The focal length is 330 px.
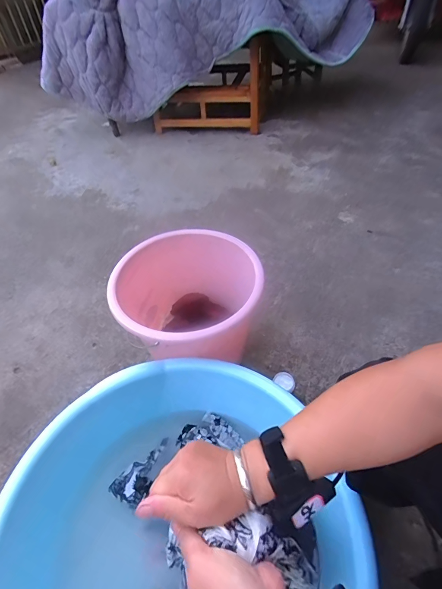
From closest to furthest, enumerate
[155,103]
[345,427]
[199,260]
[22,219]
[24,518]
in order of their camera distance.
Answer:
[345,427] < [24,518] < [199,260] < [22,219] < [155,103]

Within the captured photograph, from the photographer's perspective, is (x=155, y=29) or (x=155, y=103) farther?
(x=155, y=103)

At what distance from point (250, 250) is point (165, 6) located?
1378 millimetres

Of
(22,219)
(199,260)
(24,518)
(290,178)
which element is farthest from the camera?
(290,178)

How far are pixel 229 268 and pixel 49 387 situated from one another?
0.576m

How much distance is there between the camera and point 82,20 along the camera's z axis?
4.923 ft

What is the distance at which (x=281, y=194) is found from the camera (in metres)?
1.305

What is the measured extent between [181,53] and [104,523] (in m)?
1.804

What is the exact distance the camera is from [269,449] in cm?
32.8

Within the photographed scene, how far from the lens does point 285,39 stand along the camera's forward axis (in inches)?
59.89

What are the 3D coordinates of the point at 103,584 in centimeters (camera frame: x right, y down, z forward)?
(-20.2, 50.0, 56.8)

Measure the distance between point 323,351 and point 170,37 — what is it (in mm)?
1537

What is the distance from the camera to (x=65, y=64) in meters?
1.642

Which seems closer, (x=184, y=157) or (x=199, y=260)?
(x=199, y=260)

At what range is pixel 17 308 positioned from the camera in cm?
108.0

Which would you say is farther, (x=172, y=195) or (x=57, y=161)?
(x=57, y=161)

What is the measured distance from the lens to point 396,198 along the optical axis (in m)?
1.293

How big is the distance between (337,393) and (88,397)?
0.495 m

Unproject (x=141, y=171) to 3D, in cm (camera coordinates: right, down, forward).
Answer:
(-37.5, -57.8, 155.5)

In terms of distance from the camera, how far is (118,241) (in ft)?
4.142

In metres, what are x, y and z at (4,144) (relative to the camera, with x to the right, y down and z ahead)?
(-1.254, -0.870, 1.916)

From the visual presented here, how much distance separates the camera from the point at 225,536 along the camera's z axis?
30.5cm

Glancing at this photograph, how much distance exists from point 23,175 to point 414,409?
6.623 feet
